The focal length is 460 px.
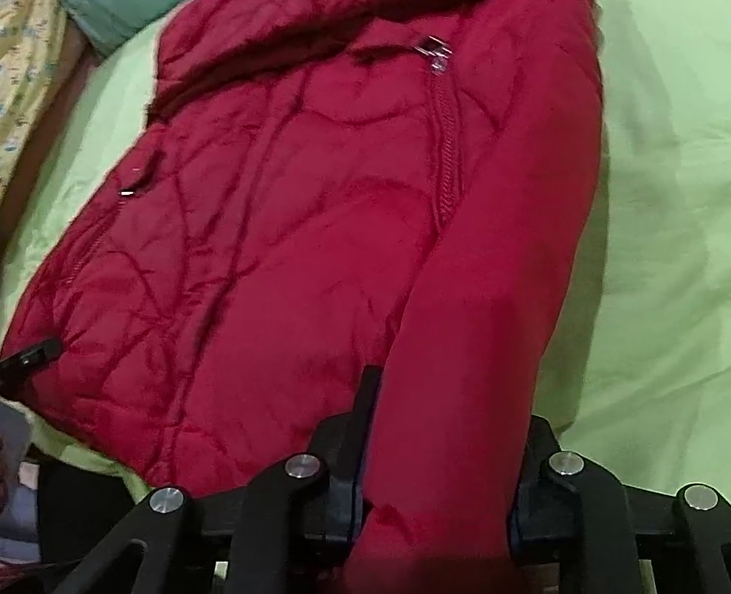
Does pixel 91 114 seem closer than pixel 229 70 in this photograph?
No

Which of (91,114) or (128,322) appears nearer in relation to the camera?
(128,322)

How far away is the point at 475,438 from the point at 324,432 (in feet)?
0.106

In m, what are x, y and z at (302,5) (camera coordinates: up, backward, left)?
(0.217, -0.290, 0.055)

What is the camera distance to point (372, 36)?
10.29 inches

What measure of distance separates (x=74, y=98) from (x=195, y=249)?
0.835 metres

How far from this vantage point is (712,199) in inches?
5.09

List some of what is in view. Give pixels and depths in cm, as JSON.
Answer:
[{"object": "red quilted jacket", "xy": [302, 214], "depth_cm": 24.0}]

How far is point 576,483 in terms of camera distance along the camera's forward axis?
69 millimetres

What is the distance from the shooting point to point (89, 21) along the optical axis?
672 millimetres

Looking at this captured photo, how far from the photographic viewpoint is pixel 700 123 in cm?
13.3

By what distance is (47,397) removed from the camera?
10.76 inches

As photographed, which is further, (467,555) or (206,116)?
(206,116)

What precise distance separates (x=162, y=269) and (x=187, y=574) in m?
0.238

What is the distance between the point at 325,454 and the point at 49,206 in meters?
0.723

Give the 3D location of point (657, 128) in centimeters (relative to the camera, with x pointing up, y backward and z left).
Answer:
(6.6, -14.4, -11.5)

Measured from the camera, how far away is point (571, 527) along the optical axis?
65 mm

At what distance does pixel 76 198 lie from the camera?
0.515 meters
